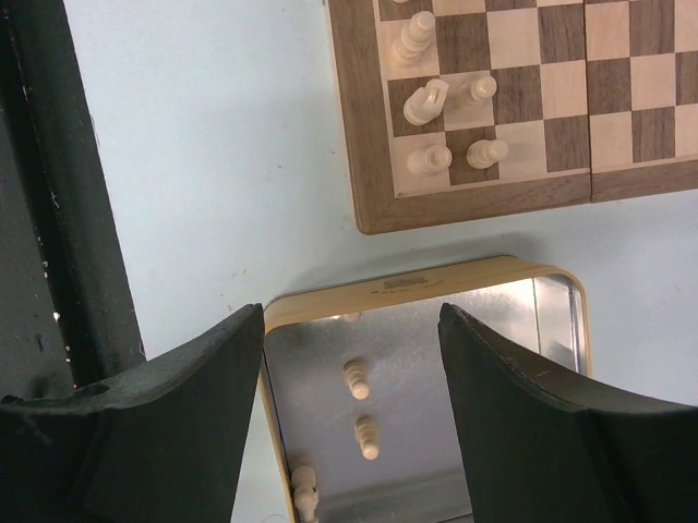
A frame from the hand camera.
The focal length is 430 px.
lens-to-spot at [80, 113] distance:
0.239 m
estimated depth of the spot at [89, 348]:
0.258 m
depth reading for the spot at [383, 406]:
0.280 m
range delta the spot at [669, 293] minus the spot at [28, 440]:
0.255 m
